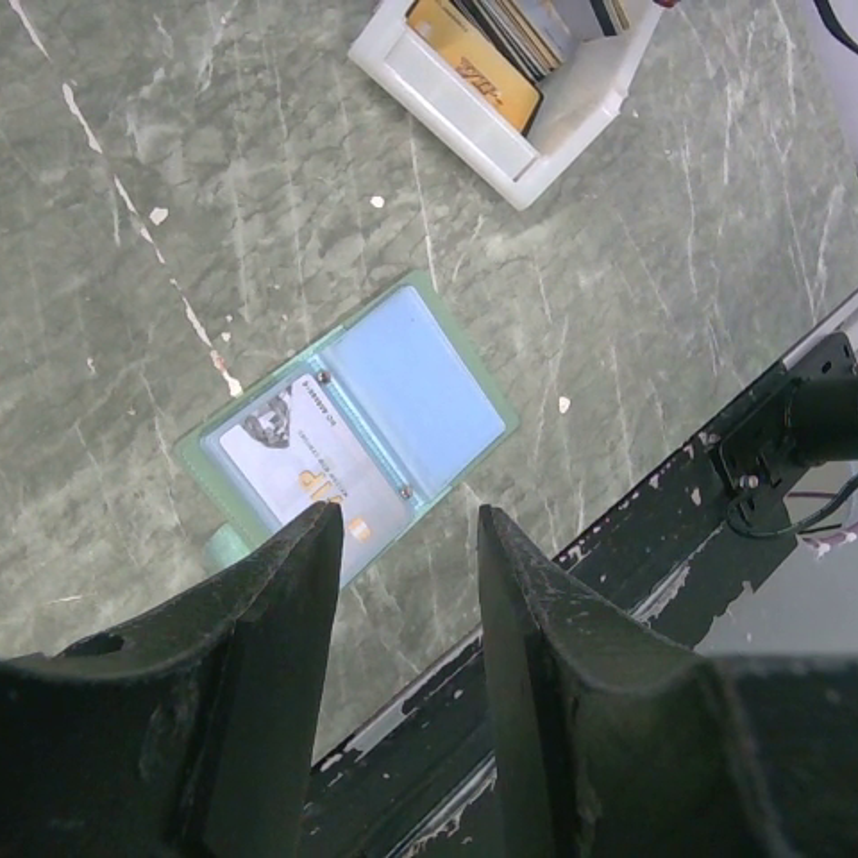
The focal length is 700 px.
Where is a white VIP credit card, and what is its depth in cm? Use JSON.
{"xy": [292, 445], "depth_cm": 32.3}
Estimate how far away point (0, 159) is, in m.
0.280
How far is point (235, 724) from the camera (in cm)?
7.9
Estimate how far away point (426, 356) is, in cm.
37.2
